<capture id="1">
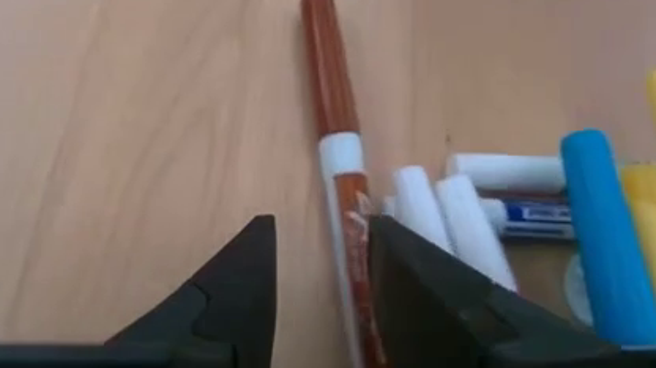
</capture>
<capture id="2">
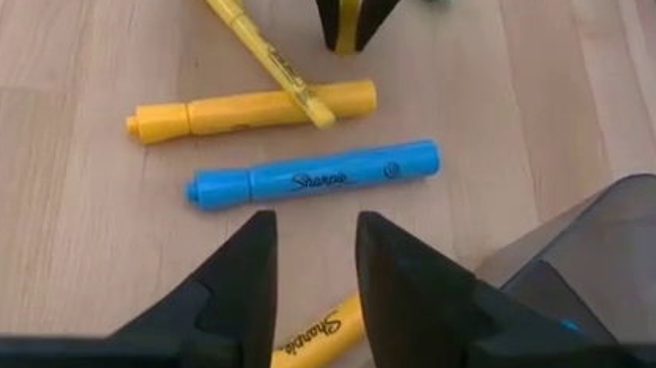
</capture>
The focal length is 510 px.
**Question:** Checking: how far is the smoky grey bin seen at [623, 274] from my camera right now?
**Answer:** 24.0 cm

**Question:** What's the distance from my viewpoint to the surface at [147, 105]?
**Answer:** 24.4 cm

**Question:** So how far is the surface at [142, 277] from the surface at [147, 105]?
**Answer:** 8.5 cm

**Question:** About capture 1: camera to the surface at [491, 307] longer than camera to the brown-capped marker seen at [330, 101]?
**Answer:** no

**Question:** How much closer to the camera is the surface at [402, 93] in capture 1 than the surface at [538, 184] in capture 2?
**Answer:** 13.2 cm

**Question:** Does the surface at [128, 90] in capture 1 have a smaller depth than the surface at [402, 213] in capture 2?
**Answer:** yes

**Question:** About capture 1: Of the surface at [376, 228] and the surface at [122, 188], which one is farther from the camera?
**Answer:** the surface at [122, 188]

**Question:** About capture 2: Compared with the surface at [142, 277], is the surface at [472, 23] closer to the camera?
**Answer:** no

